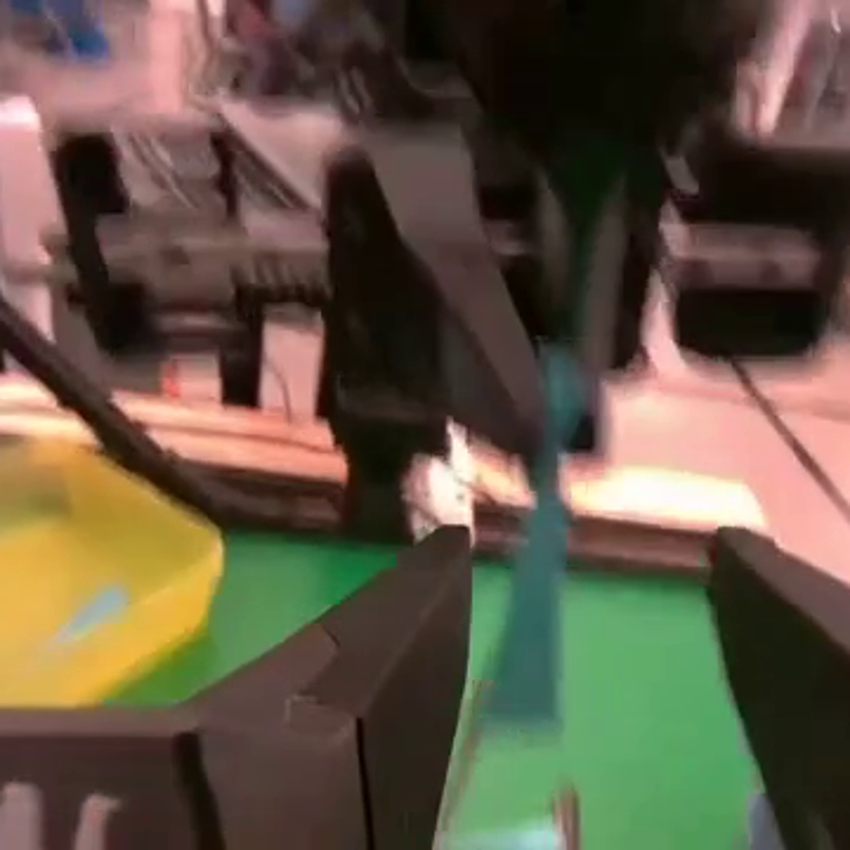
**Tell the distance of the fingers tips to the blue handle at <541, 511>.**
Around 3.0 cm to the blue handle at <541, 511>.

